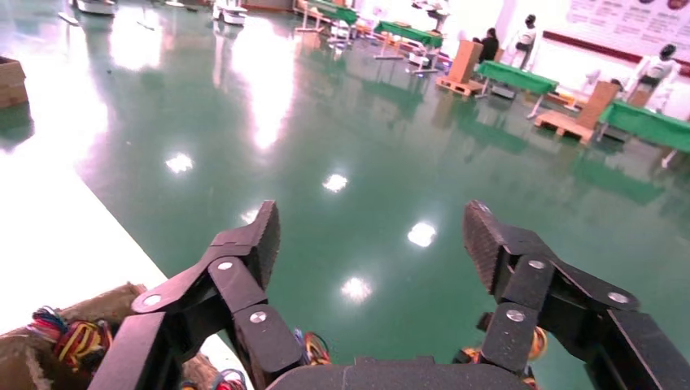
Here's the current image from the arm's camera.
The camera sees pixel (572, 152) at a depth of 422 centimeters.
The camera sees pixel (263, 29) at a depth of 635 centimeters.
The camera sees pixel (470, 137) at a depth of 385 centimeters.
